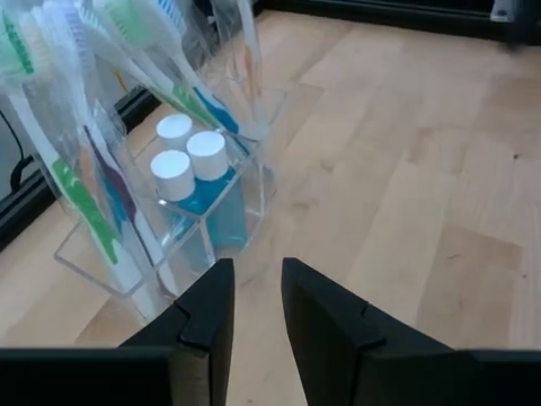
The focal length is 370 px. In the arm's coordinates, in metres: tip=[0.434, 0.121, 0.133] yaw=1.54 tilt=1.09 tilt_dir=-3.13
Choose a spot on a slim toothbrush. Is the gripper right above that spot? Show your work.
Slim toothbrush: at (14, 65)
Where the gripper would land: (261, 398)
Gap right in the picture ≈ -0.085 m
Gap up in the picture ≈ 0.069 m
Picture right, in the arm's axes = (cos(yaw), sin(yaw)) = (cos(1.54), sin(1.54)) = (0.031, 1.000)
Picture up, in the arm's axes = (-sin(yaw), cos(yaw)) = (-1.000, 0.031)
Move = gap right × picture right + gap up × picture up = -0.085 × (0.031, 1.000) + 0.069 × (-1.000, 0.031) = (-0.072, -0.083) m
Goal = tip + move = (0.434, 0.121) + (-0.072, -0.083) = (0.362, 0.038) m
Length of the move = √((-0.072)² + (-0.083)²) = 0.110 m
Lined up (within 0.02 m)? 0.110 ≥ 0.02, so no
